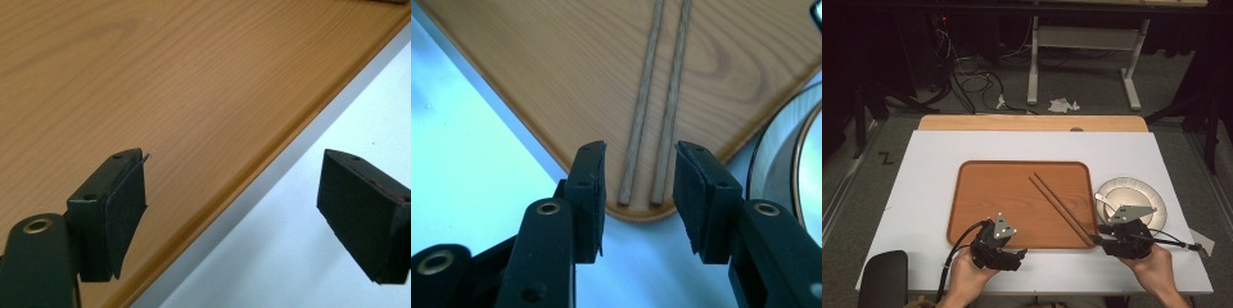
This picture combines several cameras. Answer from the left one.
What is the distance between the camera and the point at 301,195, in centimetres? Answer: 13.8
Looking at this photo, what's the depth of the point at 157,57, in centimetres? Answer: 16.5
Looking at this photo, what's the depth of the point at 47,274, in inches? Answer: 2.1
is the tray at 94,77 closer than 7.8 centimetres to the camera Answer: nope
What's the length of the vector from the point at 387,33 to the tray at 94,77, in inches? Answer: 7.2
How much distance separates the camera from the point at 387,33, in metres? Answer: 0.177
